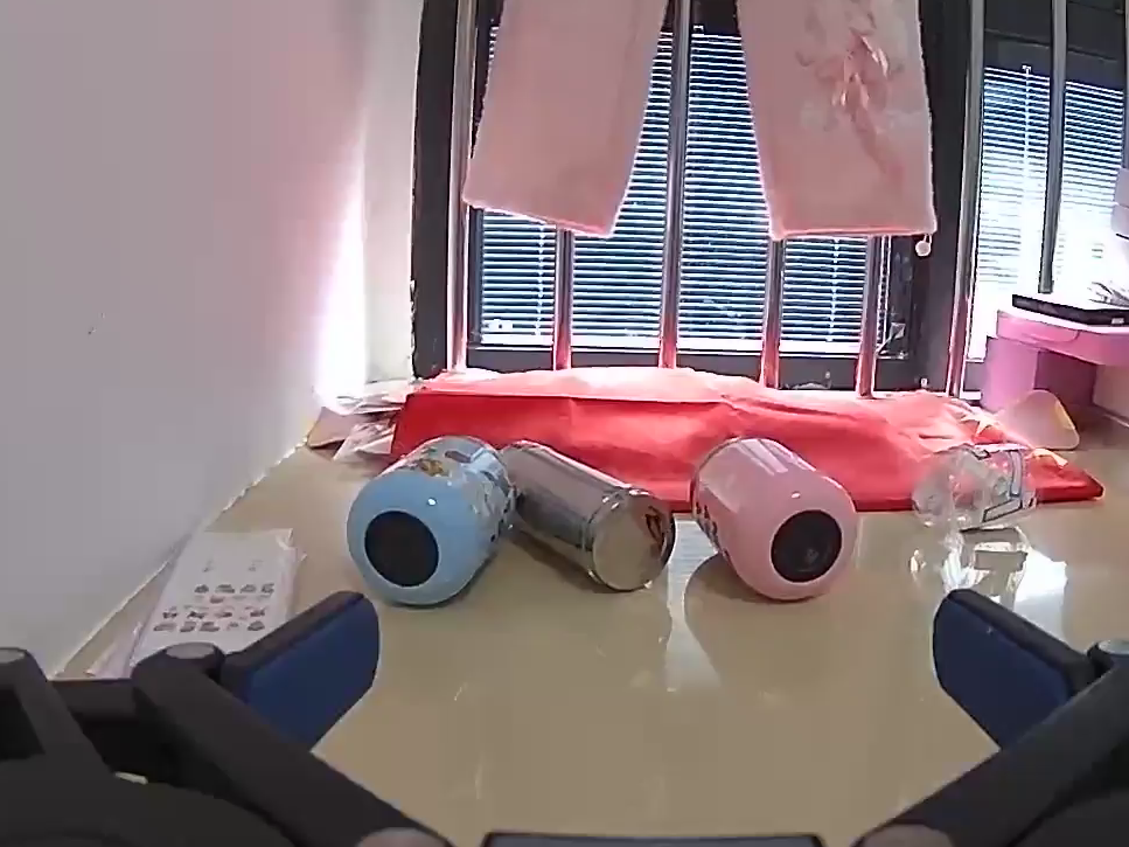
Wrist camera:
After rotating the picture half a turn, is the steel cup at pixel <592, 527> on the left or right of the blue cup at pixel <422, 527>? -> Left
Does the pink cup at pixel <773, 532> fall inside the left half of the frame? -> No
After rotating the picture a whole turn, is the blue cup at pixel <422, 527> on the left or right of the pink cup at pixel <773, 532>? -> Left
